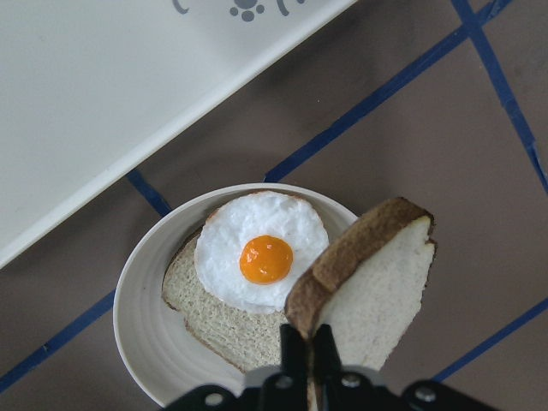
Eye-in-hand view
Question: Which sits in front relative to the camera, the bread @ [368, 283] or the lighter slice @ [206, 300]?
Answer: The bread.

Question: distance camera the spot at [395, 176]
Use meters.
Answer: 0.291 meters.

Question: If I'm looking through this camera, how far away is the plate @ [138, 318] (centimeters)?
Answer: 28.0 centimeters.

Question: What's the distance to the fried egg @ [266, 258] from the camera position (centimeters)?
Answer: 26.1 centimeters.

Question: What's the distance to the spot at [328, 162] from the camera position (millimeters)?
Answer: 282 millimeters.

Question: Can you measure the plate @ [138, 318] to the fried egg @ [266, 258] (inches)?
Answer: 4.0 inches.

